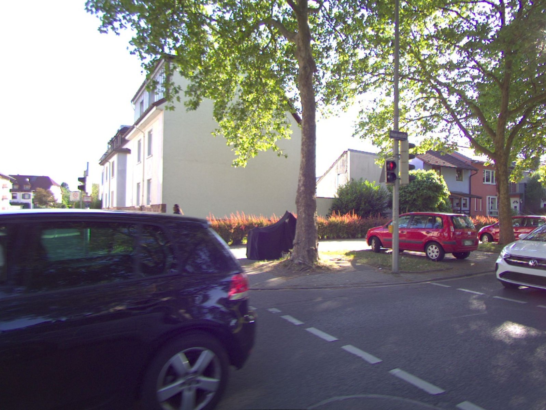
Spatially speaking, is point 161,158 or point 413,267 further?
point 161,158

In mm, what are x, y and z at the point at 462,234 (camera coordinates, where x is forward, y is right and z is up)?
(10363, 5926, -887)

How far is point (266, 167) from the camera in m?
22.7

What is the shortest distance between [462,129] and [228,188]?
13.1 metres

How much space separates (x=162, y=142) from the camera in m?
19.0

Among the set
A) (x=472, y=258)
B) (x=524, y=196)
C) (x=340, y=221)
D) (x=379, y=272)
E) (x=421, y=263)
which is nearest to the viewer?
(x=379, y=272)

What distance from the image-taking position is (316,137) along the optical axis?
9680 mm

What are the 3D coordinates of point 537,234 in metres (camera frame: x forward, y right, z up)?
(7.44, 5.98, -0.63)

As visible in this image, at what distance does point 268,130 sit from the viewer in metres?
13.3

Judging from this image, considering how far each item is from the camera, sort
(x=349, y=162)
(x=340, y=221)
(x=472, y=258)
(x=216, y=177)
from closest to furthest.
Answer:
(x=472, y=258) → (x=340, y=221) → (x=216, y=177) → (x=349, y=162)

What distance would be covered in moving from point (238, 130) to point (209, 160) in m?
8.26

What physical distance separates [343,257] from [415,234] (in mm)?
2795

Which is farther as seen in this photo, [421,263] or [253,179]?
[253,179]

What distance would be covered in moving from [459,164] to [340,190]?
14.3 metres

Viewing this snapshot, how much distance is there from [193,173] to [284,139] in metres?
7.00

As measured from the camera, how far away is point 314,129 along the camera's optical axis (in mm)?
9773

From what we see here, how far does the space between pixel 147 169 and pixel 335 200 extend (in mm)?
13233

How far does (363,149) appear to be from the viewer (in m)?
28.1

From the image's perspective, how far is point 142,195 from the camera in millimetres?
22589

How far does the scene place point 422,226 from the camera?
10.9m

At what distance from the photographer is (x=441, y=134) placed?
58.9 feet

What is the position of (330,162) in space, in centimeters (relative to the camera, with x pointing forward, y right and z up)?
(2837, 484, 343)

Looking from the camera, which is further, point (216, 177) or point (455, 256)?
point (216, 177)
